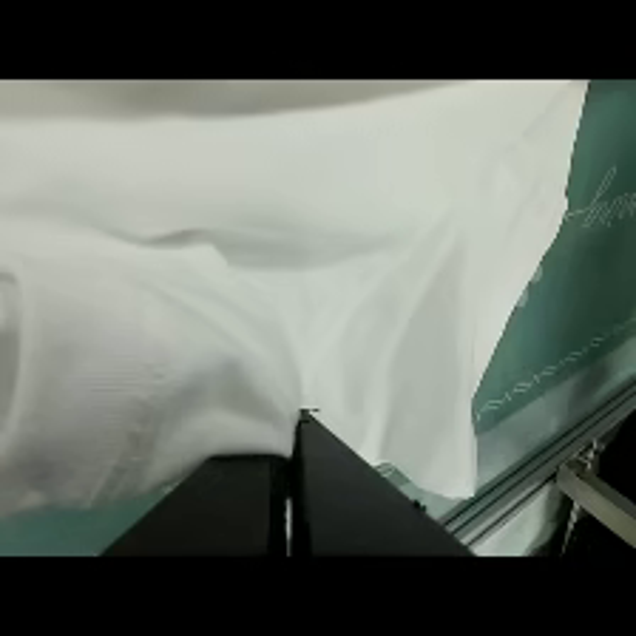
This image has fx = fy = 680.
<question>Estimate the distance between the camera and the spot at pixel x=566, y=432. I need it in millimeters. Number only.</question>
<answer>497</answer>
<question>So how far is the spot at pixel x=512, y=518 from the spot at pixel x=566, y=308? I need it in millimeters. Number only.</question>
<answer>149</answer>
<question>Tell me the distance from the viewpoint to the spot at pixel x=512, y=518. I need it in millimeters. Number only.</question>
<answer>464</answer>
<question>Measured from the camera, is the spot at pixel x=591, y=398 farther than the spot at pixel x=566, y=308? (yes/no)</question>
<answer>Yes.</answer>
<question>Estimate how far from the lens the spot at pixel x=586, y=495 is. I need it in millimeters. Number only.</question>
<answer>470</answer>
